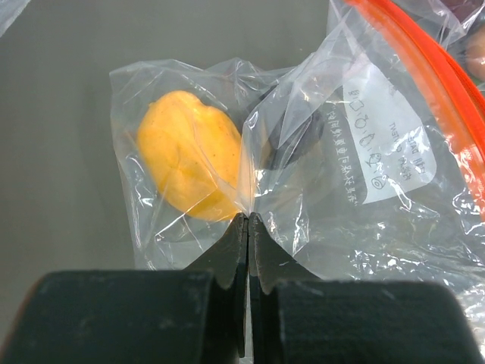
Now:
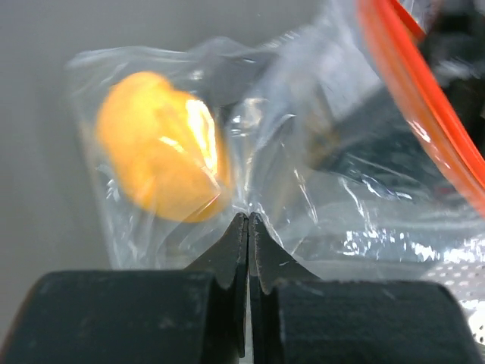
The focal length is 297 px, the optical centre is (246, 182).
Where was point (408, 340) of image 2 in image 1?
on the gripper
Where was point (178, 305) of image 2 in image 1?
on the gripper
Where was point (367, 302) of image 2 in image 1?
on the gripper
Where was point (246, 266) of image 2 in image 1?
on the gripper
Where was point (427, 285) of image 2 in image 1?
on the gripper
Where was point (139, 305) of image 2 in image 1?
on the gripper
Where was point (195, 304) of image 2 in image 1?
on the gripper
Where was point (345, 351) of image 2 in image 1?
on the gripper
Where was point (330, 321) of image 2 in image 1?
on the gripper
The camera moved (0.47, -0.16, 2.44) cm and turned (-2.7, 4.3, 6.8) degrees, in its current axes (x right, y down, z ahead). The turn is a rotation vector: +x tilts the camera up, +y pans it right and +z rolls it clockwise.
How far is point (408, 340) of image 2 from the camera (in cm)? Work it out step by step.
Same point in image 1: it moves with the camera, so can't triangulate
Depth by eye ≈ 2.9 cm
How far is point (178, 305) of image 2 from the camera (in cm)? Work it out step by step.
Same point in image 1: it moves with the camera, so can't triangulate
Depth by eye ≈ 3.2 cm
